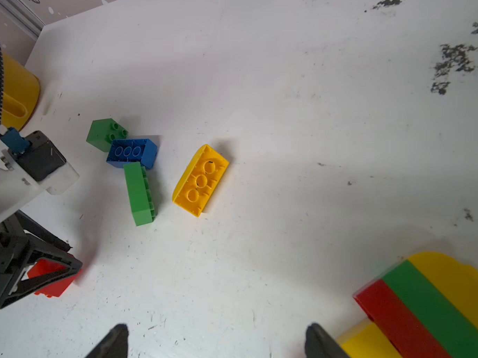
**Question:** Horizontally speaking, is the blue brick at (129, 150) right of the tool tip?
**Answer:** No.

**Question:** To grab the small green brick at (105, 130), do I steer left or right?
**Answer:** Left.

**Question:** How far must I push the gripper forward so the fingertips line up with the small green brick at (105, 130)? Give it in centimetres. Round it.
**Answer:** 26 centimetres.

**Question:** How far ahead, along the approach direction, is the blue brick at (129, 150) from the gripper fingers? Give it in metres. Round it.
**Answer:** 0.24 metres.

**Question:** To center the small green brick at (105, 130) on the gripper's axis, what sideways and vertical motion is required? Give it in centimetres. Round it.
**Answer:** Left 15 centimetres; up 3 centimetres.

